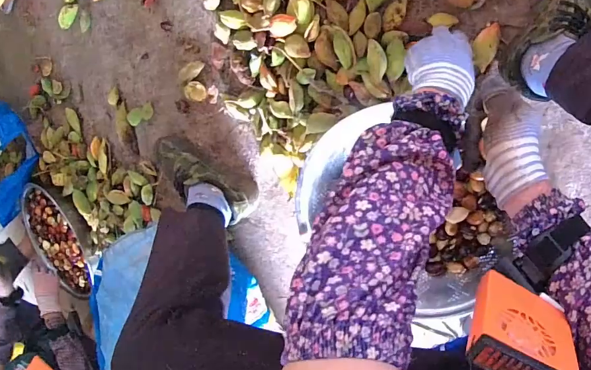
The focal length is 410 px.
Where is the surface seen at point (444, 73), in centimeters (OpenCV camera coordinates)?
(16.3, -12.4, 42.0)

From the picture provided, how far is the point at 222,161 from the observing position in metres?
0.77

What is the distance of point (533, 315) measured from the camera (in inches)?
10.48

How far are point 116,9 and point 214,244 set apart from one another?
1.775 ft

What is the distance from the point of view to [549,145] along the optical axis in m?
0.53

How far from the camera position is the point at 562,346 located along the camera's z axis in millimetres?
239

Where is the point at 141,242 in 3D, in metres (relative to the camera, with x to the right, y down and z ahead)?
(-0.322, 0.122, 0.792)

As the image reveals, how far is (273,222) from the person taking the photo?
78.3 centimetres

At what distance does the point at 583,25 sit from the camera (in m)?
0.36

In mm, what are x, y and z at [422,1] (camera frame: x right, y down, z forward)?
(170, -260, 512)

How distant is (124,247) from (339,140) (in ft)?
1.73

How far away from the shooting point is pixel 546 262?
30.6 cm

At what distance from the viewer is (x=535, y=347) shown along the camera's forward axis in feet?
0.77

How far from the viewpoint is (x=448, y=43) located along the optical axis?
436mm
